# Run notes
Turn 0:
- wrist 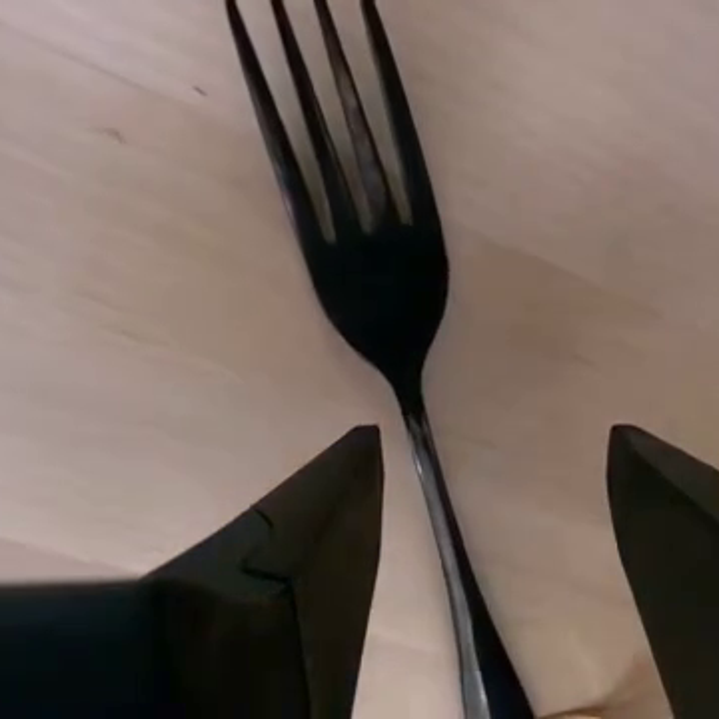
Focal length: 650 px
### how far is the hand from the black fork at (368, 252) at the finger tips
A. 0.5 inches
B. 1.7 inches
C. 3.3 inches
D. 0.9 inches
B

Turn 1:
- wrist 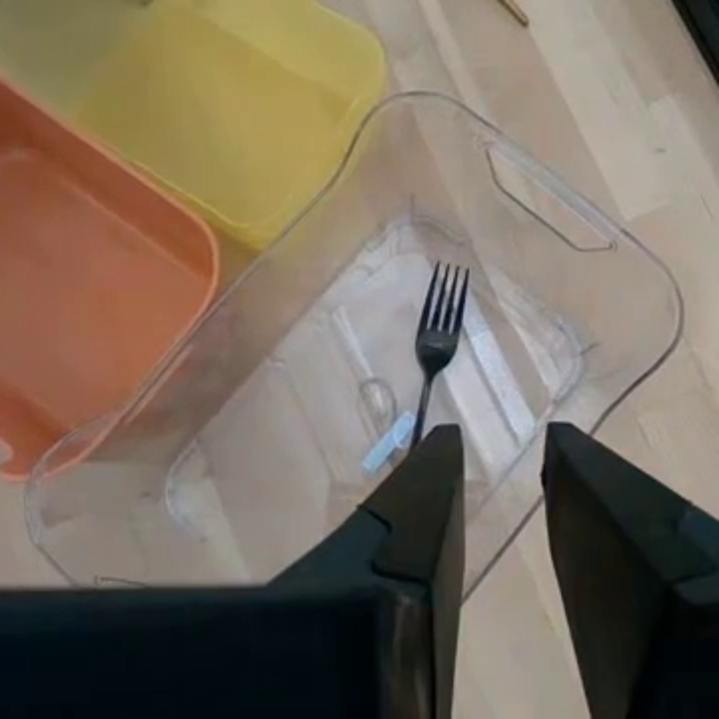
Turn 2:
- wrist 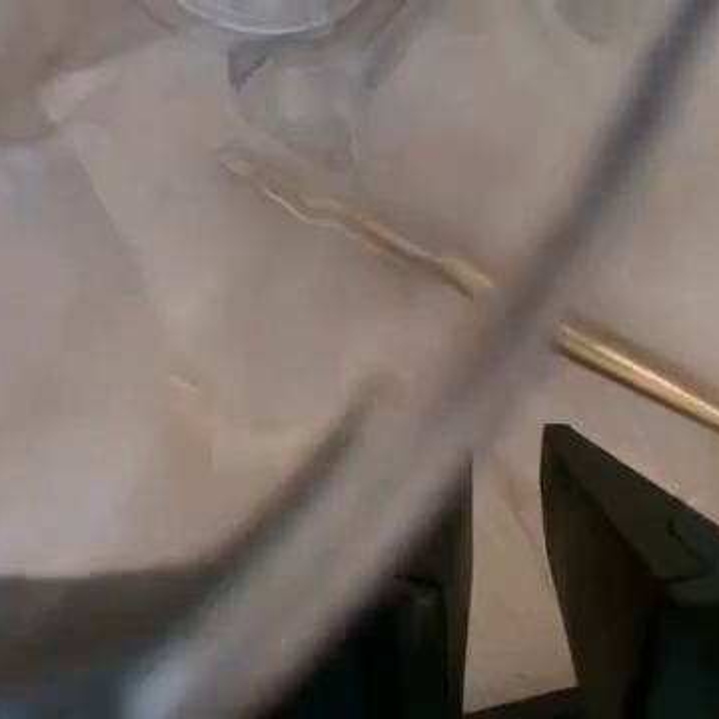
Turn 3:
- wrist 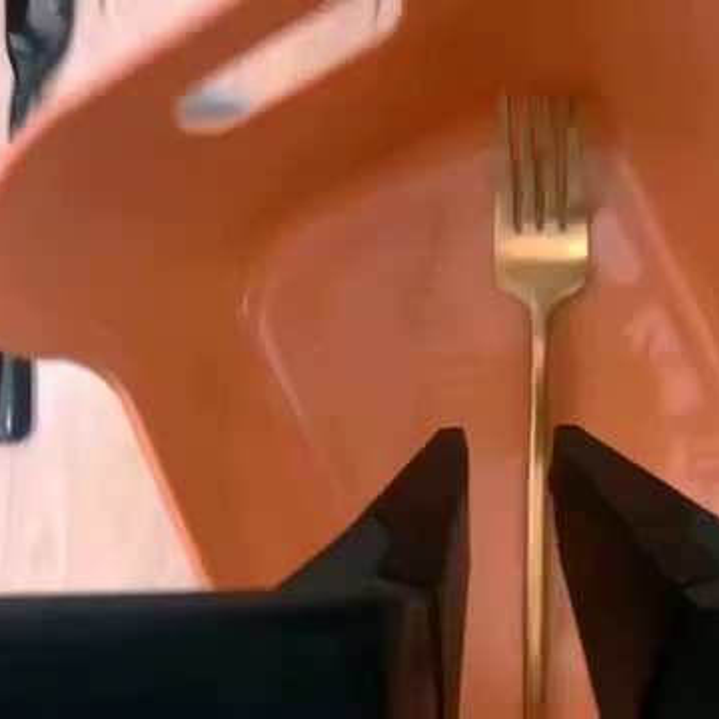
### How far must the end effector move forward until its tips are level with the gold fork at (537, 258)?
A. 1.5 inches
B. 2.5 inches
B

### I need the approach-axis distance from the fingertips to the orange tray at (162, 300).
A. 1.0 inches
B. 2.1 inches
B

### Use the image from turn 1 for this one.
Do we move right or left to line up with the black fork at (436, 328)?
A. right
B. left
B

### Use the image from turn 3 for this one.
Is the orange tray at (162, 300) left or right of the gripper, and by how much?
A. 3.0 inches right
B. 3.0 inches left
B

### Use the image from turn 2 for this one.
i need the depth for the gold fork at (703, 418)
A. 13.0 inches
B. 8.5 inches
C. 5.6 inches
C

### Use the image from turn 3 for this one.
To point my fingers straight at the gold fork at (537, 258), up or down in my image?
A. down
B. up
B

